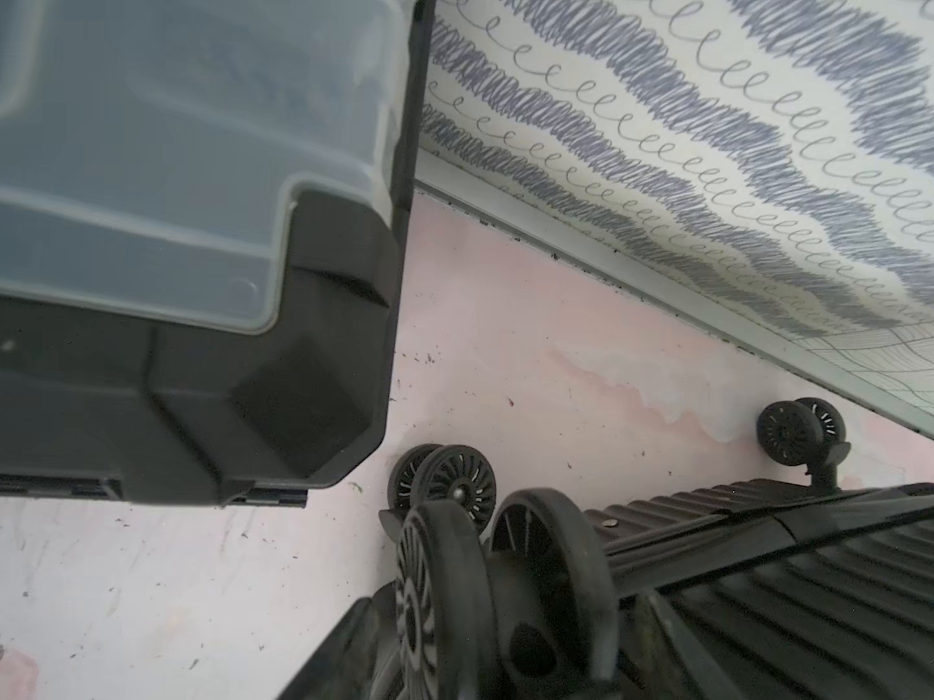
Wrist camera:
Looking at the image, is the wheel @ (x=788, y=427) situated on the gripper's left or right? Answer: Right
tcp to the wheel @ (x=788, y=427) along the approach axis, how far
Give it in centimeters. Answer: Approx. 25.0 centimeters
